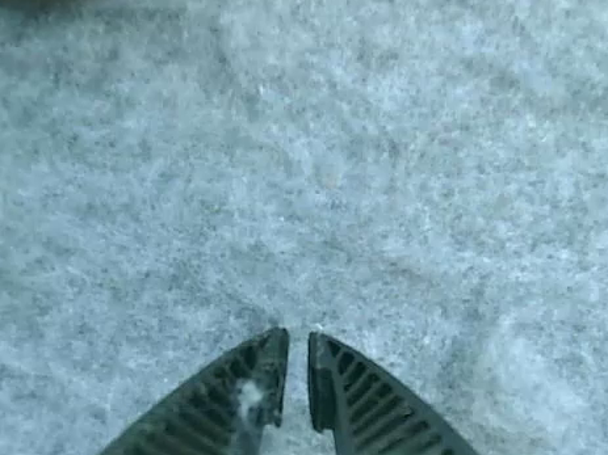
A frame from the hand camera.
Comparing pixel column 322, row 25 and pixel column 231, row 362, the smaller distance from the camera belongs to pixel column 231, row 362.
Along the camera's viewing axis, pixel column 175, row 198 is 13.9 cm out.
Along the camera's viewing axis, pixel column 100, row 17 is 14.6 cm out.
